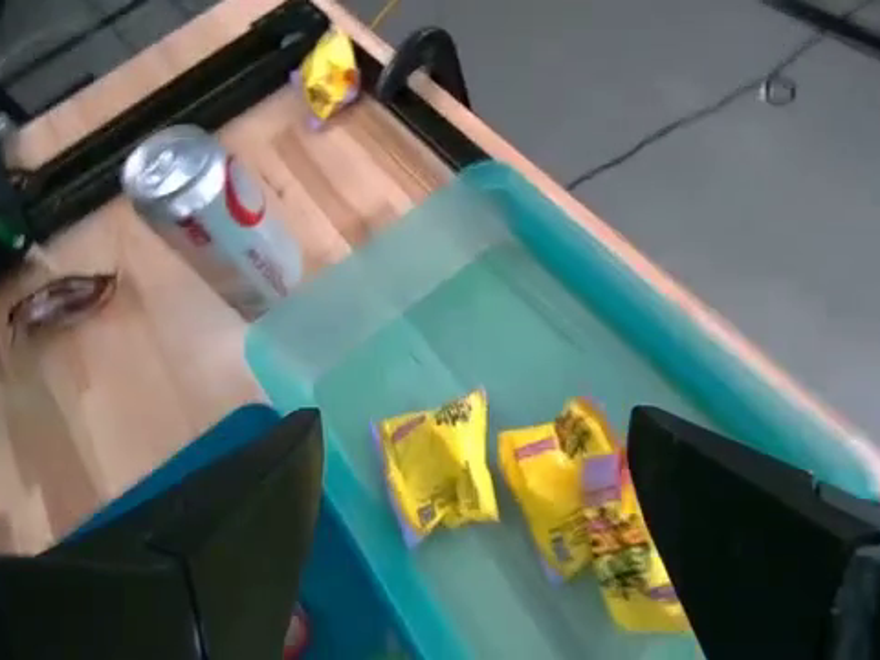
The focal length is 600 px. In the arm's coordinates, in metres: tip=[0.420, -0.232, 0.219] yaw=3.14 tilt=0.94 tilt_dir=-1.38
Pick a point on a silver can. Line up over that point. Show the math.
Silver can: pixel (206, 217)
Spot straight below the gripper: (562, 598)
Error right in the image ≈ -0.169 m
Error up in the image ≈ 0.189 m
Image right, in the arm's axes = (cos(yaw), sin(yaw)) = (cos(3.14), sin(3.14)) = (-1.000, 0.002)
Image up, in the arm's axes = (-sin(yaw), cos(yaw)) = (-0.002, -1.000)
Move = error right × image right + error up × image up = -0.169 × (-1.000, 0.002) + 0.189 × (-0.002, -1.000) = (0.169, -0.189) m
Target = tip + move = (0.420, -0.232) + (0.169, -0.189) = (0.589, -0.421) m
Length of the move = √(0.169² + (-0.189)²) = 0.254 m
Lined up to begin with (within 0.02 m)? 0.254 ≥ 0.02, so no
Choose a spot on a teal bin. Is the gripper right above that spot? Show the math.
Teal bin: pixel (565, 330)
Spot straight below the gripper: (562, 598)
Error right in the image ≈ 0.019 m
Error up in the image ≈ 0.147 m
Image right, in the arm's axes = (cos(yaw), sin(yaw)) = (cos(3.14), sin(3.14)) = (-1.000, 0.002)
Image up, in the arm's axes = (-sin(yaw), cos(yaw)) = (-0.002, -1.000)
Move = error right × image right + error up × image up = 0.019 × (-1.000, 0.002) + 0.147 × (-0.002, -1.000) = (-0.019, -0.147) m
Target = tip + move = (0.420, -0.232) + (-0.019, -0.147) = (0.401, -0.379) m
Length of the move = √((-0.019)² + (-0.147)²) = 0.148 m
Lined up (within 0.02 m)? 0.148 ≥ 0.02, so no
